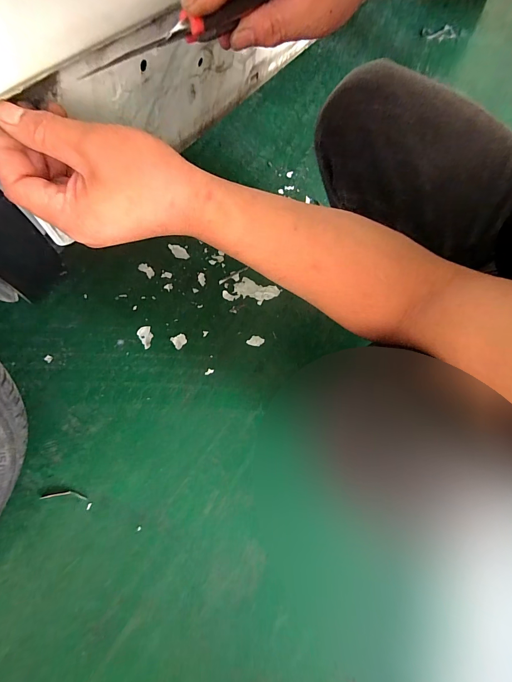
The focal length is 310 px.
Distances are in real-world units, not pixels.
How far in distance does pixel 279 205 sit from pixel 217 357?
44.4 cm

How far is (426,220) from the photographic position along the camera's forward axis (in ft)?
1.254

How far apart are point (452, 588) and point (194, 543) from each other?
55.8 centimetres

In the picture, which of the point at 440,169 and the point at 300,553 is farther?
the point at 300,553

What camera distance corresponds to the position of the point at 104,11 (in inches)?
8.45

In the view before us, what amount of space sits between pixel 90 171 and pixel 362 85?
326 millimetres

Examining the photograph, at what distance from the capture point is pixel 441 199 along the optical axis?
14.75 inches

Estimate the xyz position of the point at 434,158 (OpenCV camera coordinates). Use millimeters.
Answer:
(207, -211, 358)

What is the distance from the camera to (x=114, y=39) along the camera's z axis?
0.232 meters

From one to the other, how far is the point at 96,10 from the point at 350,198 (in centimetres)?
29.6

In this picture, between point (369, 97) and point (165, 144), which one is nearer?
point (165, 144)

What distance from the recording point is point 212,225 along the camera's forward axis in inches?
9.17

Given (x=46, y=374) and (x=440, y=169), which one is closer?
(x=440, y=169)

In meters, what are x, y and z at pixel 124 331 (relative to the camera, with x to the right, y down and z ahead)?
(-0.281, -0.021, 0.660)

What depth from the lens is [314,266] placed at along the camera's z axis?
0.844 feet

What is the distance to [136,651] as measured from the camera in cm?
48.3

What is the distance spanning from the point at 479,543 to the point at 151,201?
918 millimetres

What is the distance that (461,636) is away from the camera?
1.920 feet

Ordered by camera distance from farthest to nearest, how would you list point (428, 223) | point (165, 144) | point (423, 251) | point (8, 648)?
point (8, 648) → point (428, 223) → point (423, 251) → point (165, 144)

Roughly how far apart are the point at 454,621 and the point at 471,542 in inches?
6.34

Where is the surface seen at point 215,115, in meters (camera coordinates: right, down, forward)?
(-0.059, -0.325, 0.445)

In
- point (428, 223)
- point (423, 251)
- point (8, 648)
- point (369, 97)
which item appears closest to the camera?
point (423, 251)

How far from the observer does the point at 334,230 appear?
0.848 ft
